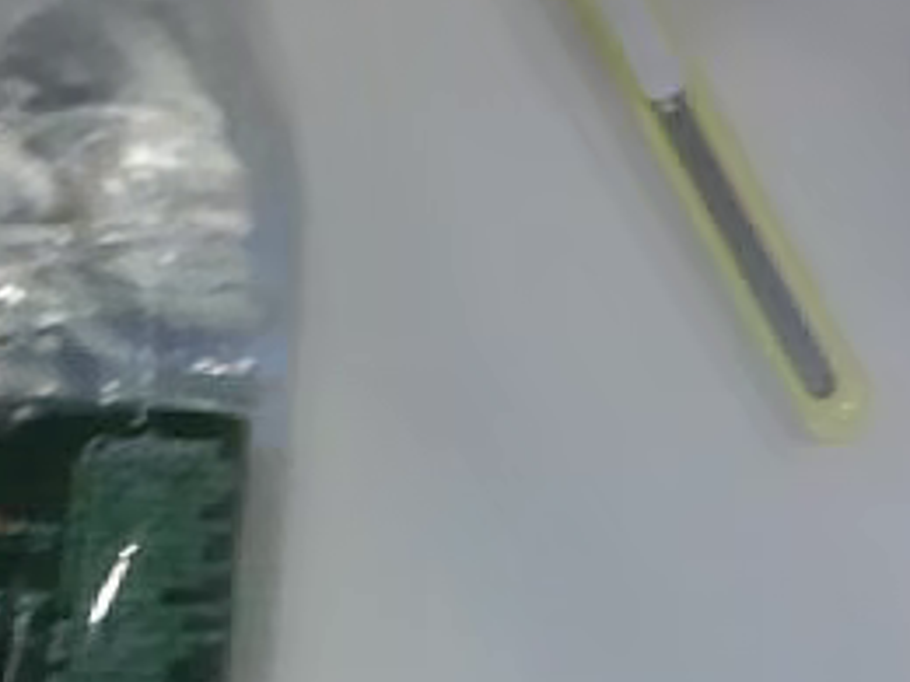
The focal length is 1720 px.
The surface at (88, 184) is 4.7 cm above the work surface.
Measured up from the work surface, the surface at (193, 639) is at 4.7 cm.
